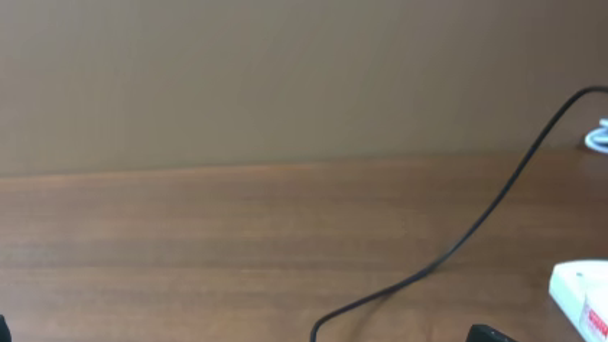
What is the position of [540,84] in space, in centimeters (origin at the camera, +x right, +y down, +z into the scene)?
(27.0, -10.0, 58.4)

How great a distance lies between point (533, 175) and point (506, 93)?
0.104 m

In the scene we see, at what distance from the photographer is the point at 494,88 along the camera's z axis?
58.8 cm

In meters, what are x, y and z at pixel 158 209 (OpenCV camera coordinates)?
(-0.171, 0.045, 0.529)

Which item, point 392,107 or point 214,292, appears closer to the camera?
point 214,292

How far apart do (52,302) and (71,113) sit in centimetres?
31.2

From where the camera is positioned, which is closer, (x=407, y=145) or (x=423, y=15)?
(x=423, y=15)

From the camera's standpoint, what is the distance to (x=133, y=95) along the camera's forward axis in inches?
23.51

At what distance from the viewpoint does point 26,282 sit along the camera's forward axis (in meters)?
0.414

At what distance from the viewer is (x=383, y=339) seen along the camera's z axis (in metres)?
0.340

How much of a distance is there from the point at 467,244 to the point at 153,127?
0.409 metres

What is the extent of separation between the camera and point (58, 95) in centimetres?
59.7

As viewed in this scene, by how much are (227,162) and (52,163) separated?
0.262m

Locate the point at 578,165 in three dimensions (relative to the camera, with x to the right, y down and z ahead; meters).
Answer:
(0.302, -0.006, 0.569)

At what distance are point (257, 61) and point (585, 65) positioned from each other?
371mm

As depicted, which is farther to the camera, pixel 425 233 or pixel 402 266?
pixel 425 233

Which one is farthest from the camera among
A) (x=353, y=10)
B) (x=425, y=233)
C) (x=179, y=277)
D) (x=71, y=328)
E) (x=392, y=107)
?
(x=392, y=107)

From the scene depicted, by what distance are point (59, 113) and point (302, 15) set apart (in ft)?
1.161

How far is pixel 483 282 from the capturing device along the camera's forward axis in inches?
15.52

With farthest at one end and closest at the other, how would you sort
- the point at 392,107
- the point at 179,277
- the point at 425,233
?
the point at 392,107 → the point at 425,233 → the point at 179,277

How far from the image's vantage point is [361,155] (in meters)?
0.628

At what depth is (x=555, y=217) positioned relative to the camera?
475 mm

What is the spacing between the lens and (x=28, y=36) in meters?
0.563
